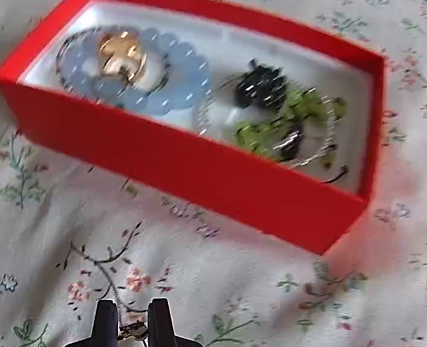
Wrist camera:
**depth from camera for the surface at (152, 171)**
17.5 centimetres.

**Give me the range from the camera to the surface at (2, 17).**
26.3 centimetres.

**Who is nearer to the camera, the surface at (97, 148) or the surface at (315, 5)?**
The surface at (97, 148).

**What depth would a depth sensor at the camera report for the surface at (222, 87)?**
18.5 centimetres.

**Report the depth value at the surface at (66, 215).**
17.8 centimetres.

